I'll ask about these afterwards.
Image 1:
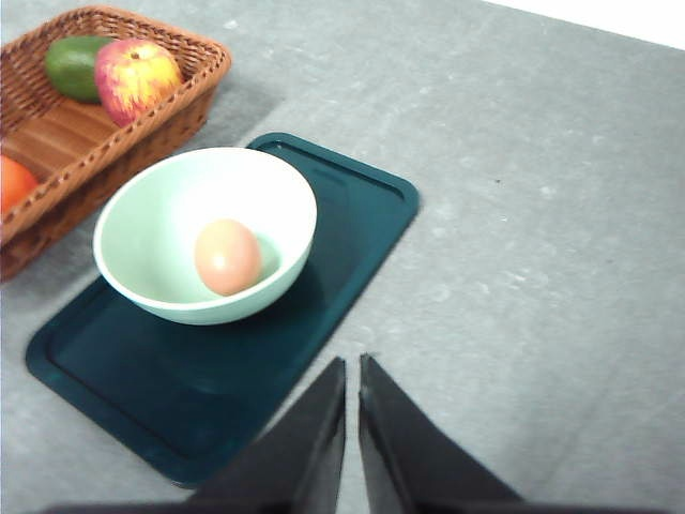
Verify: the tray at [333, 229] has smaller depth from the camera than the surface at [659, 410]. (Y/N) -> N
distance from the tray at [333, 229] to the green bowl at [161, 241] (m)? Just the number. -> 0.123
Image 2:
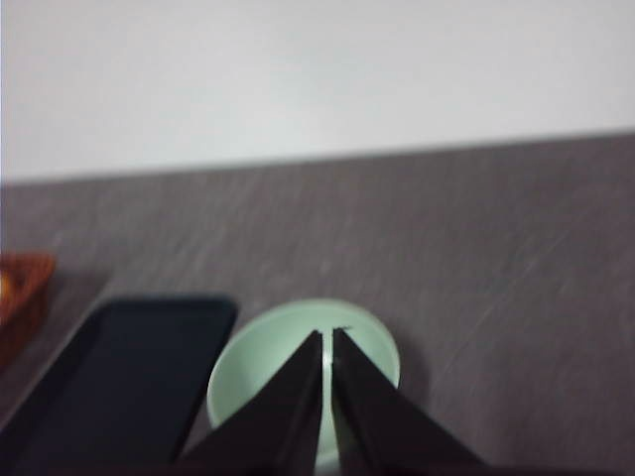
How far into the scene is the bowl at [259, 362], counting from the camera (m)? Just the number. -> 0.371
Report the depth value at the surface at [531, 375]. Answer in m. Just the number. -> 0.353
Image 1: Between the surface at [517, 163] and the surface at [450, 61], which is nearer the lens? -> surface at [517, 163]
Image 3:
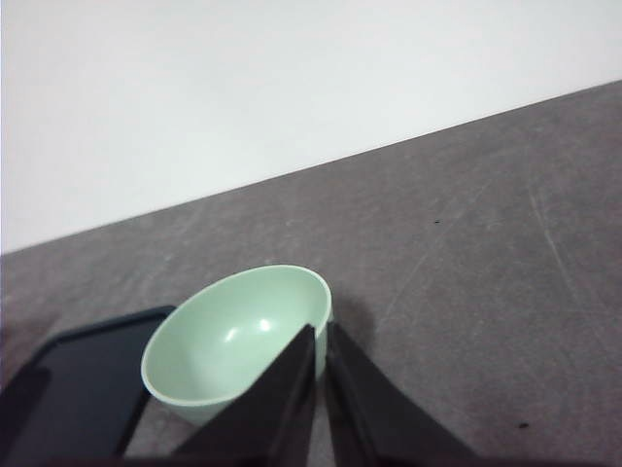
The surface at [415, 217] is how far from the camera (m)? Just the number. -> 0.481
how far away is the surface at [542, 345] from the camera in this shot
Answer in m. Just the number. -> 0.283
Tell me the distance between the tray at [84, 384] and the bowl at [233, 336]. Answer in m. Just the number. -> 0.148
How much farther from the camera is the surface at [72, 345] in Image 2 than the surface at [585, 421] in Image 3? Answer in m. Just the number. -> 0.217
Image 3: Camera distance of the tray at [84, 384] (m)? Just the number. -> 0.385
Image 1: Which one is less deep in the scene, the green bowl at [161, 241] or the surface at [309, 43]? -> green bowl at [161, 241]
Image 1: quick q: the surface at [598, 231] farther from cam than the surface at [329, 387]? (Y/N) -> Y
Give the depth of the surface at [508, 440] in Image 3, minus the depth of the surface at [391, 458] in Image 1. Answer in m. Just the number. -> 0.159
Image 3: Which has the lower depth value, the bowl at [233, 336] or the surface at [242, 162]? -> bowl at [233, 336]
